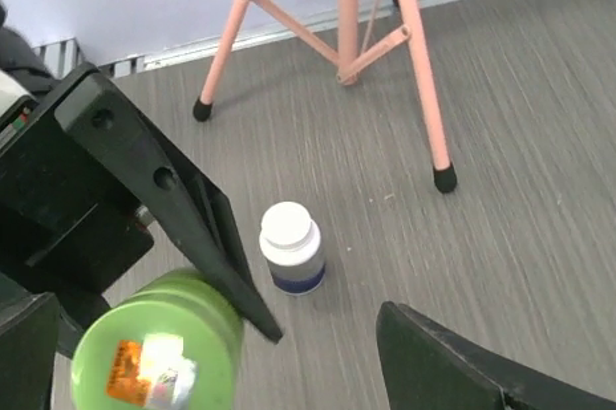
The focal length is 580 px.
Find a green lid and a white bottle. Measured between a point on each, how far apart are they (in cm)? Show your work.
Green lid: pixel (155, 362), depth ~ 17.1 cm
White bottle: pixel (288, 231), depth ~ 45.2 cm
Difference across the image ~ 8.5 cm
Depth difference = 45.2 - 17.1 = 28.1 cm
Distance = sqrt(difference across the image**2 + depth difference**2) = sqrt(8.5**2 + 28.1**2) = 29.4 cm
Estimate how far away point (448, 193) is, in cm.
53.2
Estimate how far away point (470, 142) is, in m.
0.553
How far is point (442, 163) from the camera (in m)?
0.513
